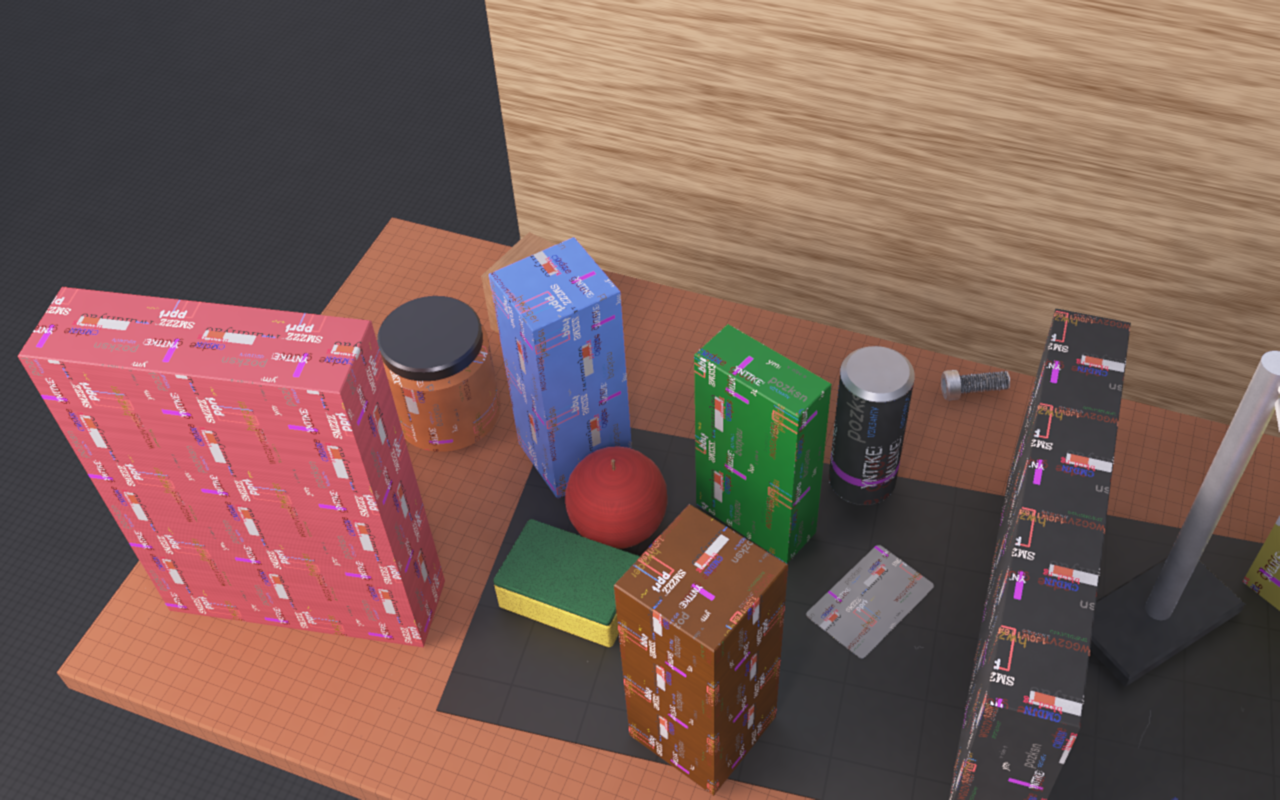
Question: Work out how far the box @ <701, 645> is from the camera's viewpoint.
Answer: 754 millimeters

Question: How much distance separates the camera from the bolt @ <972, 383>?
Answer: 1101 millimeters

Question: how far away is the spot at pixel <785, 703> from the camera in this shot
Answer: 940 millimeters

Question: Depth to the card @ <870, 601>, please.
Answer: 989 millimeters

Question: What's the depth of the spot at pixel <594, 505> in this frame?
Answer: 982 millimeters

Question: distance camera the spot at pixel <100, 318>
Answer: 807 millimeters

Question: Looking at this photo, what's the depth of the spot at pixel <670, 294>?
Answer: 1207 millimeters

